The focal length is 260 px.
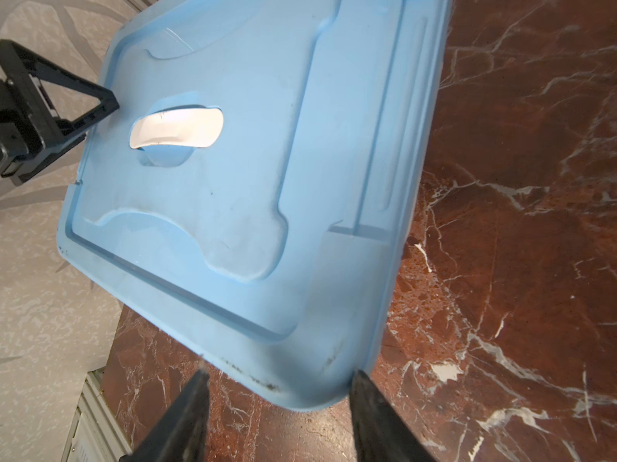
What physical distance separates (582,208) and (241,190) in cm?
24.5

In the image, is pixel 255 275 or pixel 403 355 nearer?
pixel 255 275

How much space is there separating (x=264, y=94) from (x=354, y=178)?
0.073m

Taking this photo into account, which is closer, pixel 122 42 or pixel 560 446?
pixel 560 446

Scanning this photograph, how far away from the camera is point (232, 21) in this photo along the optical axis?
17.3 centimetres

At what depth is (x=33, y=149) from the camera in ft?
0.533

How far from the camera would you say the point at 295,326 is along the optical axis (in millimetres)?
112

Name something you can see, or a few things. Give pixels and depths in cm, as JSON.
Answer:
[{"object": "white handle", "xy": [177, 128], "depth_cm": 17.2}]

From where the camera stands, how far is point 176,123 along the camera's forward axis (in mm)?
174

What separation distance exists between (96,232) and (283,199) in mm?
199

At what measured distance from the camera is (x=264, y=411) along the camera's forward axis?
1.002 feet

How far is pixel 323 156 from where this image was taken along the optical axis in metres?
0.118

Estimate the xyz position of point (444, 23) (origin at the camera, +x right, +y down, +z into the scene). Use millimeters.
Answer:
(51, -74, 108)

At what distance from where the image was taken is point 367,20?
0.392 feet

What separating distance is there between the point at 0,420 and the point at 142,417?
0.978 feet

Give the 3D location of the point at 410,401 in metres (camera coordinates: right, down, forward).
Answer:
(0.087, 0.141, 0.242)

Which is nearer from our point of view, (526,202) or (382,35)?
(382,35)

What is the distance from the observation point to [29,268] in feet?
1.347
